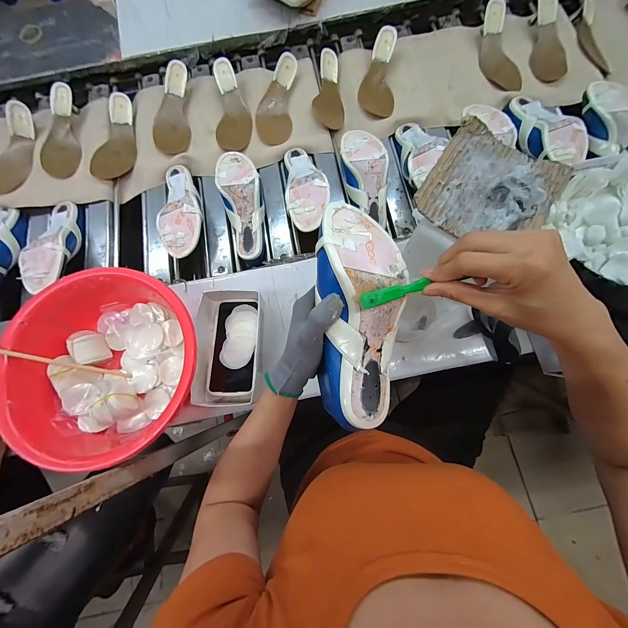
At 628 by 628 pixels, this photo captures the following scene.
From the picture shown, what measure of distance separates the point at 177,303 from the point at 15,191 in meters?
0.612

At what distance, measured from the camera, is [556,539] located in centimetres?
104.7

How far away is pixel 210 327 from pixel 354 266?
1.120ft

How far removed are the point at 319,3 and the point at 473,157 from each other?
2.264ft

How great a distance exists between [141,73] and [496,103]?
2.936 ft

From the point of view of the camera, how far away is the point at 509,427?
46.29 inches

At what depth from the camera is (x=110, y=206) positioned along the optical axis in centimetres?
63.7

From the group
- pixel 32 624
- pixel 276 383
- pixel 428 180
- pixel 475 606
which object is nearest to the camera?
pixel 475 606

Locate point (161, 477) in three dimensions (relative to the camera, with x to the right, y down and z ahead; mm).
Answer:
(-354, 379, 640)

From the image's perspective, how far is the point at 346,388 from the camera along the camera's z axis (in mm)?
264

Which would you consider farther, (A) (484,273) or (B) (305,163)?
(B) (305,163)

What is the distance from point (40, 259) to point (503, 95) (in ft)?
3.465

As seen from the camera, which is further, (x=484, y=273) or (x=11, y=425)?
(x=11, y=425)

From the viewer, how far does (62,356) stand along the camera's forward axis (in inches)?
17.99

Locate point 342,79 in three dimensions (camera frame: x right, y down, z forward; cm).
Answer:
(7.3, -59.7, 70.3)

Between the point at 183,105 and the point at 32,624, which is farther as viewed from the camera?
the point at 183,105

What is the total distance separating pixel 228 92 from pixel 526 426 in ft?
5.034

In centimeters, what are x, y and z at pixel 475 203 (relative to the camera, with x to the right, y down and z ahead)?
(21.5, -14.8, 36.8)

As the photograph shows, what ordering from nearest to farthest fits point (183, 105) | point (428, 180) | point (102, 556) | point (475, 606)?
point (475, 606), point (428, 180), point (102, 556), point (183, 105)

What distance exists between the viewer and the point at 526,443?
1.128 meters

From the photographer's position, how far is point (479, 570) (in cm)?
19.9

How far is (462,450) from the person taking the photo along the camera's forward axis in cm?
55.2

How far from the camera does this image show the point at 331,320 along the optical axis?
0.260 meters
